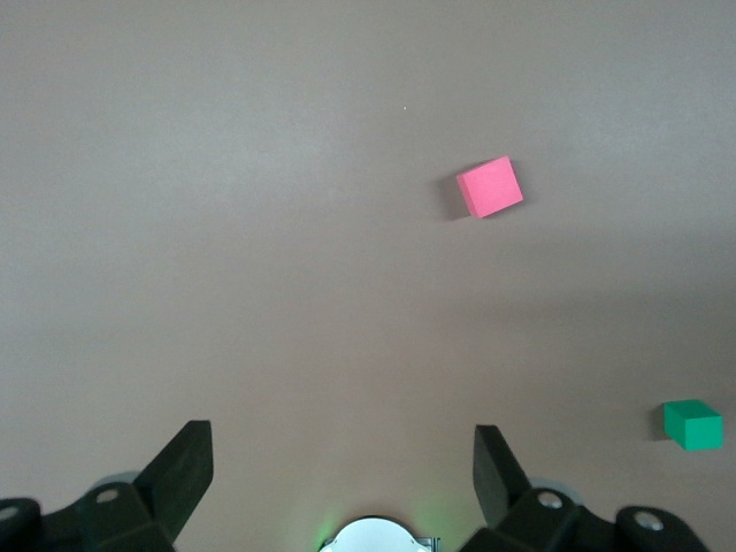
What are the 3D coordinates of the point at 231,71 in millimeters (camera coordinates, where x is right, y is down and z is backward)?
(-189, -283, -599)

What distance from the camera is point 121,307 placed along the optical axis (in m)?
0.680

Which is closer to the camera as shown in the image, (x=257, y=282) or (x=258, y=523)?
(x=257, y=282)

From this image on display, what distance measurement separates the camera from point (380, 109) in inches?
23.57

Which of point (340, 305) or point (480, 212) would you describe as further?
point (340, 305)

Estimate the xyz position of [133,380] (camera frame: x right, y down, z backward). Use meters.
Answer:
(-0.378, 0.158, -0.704)

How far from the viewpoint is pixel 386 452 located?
70.5 centimetres

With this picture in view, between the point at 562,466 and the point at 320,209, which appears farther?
the point at 562,466

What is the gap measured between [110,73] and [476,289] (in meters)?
0.592

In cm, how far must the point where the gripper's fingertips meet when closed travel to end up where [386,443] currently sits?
57.2

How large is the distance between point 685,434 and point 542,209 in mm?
374

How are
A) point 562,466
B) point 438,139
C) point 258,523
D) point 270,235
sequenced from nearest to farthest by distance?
1. point 438,139
2. point 270,235
3. point 562,466
4. point 258,523

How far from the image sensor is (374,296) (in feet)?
2.142

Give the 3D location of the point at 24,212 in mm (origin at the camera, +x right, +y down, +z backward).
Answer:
(-515, -102, -656)

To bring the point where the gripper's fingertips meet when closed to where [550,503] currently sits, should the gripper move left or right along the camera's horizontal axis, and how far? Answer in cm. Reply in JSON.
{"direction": "right", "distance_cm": 5.2}

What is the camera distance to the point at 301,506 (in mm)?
735

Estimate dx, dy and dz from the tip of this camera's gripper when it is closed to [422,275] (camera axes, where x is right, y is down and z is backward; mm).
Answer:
(84, -70, -478)

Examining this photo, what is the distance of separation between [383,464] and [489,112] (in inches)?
21.58

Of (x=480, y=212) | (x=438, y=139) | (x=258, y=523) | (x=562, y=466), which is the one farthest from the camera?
(x=258, y=523)

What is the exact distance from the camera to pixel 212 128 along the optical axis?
61.6 cm

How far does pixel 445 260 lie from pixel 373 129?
0.207 meters

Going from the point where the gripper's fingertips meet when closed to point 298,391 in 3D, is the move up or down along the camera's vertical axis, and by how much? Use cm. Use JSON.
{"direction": "down", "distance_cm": 10.9}

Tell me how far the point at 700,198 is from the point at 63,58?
2.922 ft

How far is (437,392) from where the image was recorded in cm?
67.9

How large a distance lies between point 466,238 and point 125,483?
1.852 ft

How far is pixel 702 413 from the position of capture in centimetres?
62.3

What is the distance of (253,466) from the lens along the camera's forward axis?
0.724 metres
